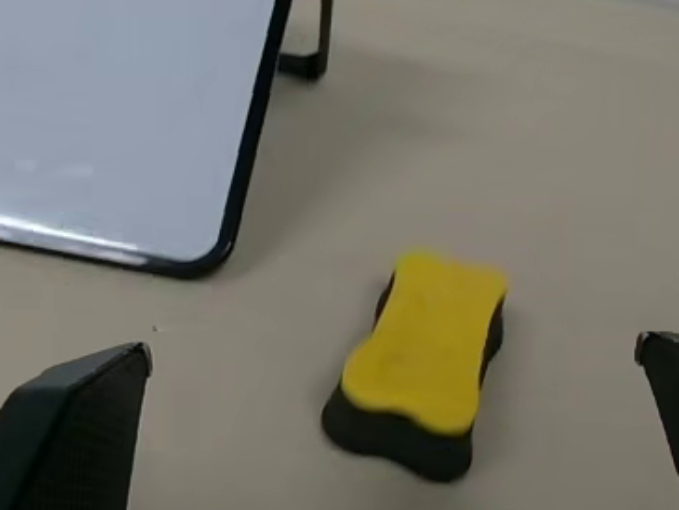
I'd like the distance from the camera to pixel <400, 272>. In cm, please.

approximately 22.0 centimetres

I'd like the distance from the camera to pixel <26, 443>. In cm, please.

approximately 6.8 centimetres

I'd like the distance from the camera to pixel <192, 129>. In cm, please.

approximately 23.7 centimetres

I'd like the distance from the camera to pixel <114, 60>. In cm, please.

approximately 23.7 centimetres

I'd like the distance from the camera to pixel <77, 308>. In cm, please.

approximately 21.3 centimetres

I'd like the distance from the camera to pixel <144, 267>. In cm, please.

approximately 22.8 centimetres

